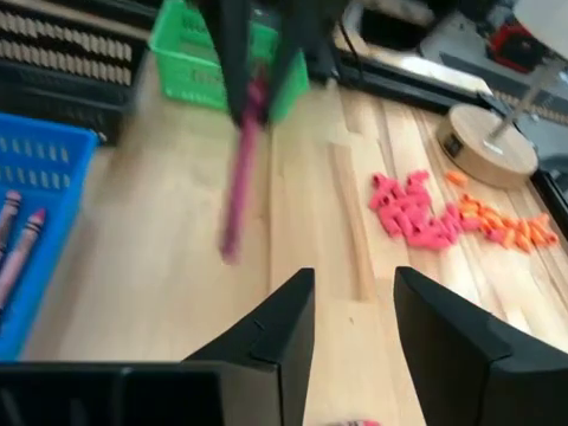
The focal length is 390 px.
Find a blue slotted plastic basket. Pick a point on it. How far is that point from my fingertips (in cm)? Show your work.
Where the fingertips would meet: pixel (361, 280), depth ≈ 10.9 cm
Blue slotted plastic basket: pixel (11, 153), depth ≈ 25.5 cm
Ahead = object depth − fingertip depth = 25.5 − 10.9 = 14.6 cm
Right of the fingertips ≈ -22.1 cm
Down from the fingertips ≈ -6.0 cm
Total distance = √(ahead² + right² + down²) = √(14.6² + (-22.1)² + (-6.0)²) = 27.2 cm
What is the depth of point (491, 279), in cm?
39.1
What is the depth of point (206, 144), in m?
0.369
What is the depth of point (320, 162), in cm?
41.4
